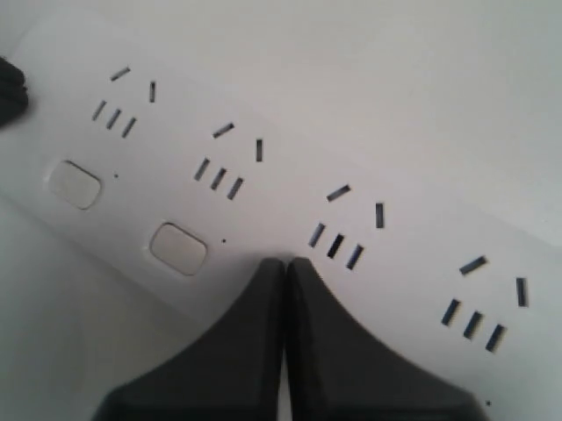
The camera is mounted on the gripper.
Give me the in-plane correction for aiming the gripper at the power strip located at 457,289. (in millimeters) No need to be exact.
47 right, 7 up
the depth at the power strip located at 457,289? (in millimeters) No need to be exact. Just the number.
119
